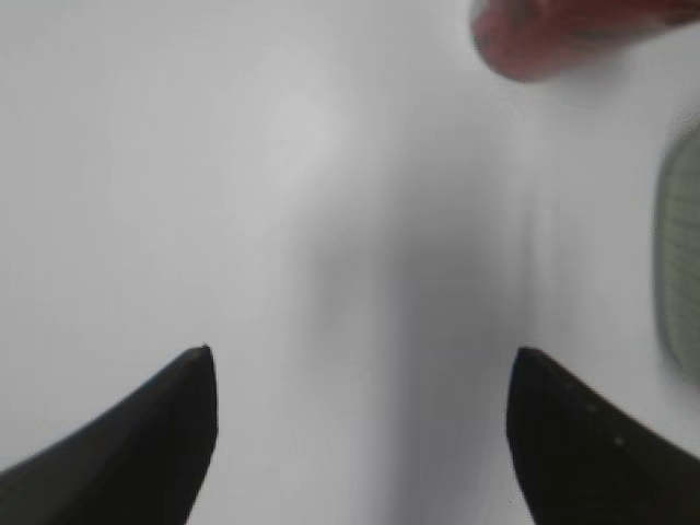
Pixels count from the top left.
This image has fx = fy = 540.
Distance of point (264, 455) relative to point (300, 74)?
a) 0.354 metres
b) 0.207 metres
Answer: b
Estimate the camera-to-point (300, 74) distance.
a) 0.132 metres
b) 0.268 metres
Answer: b
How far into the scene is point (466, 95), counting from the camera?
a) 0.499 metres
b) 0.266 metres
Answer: b
